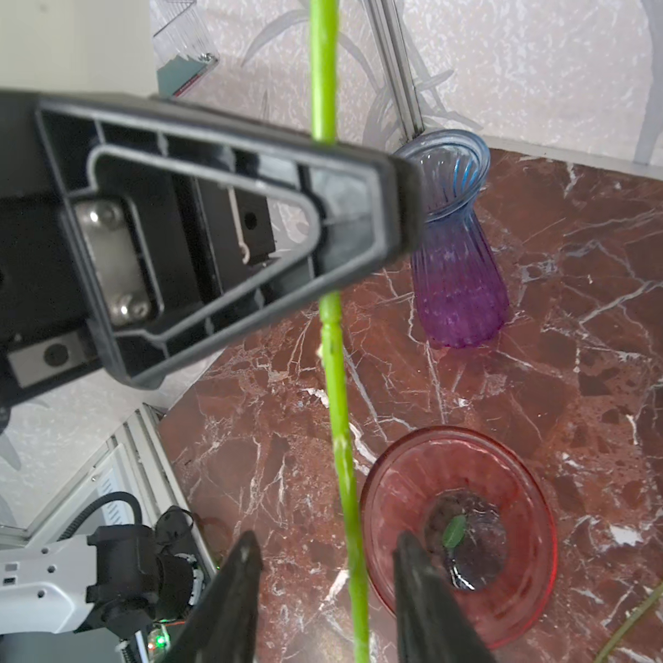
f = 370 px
If the image centre were the origin and the x-axis pointed left, would the purple vase's x value be positive or negative?
negative
Before grasping, the arm should get the purple vase into the image centre. Should the camera yaw left or right?
right
